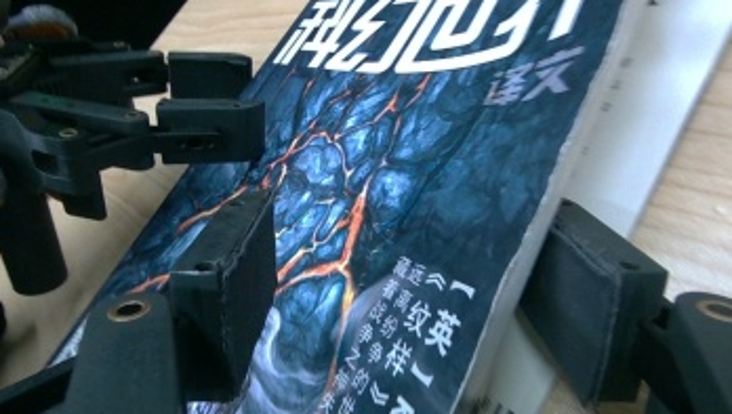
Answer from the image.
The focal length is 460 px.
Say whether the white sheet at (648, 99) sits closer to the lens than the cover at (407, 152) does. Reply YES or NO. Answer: YES
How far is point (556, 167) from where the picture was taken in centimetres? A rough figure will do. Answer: 8 centimeters
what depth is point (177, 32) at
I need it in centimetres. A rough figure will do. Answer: 37 centimeters
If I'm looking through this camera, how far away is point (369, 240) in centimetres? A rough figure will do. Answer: 13 centimeters
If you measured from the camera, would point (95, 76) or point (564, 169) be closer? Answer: point (564, 169)
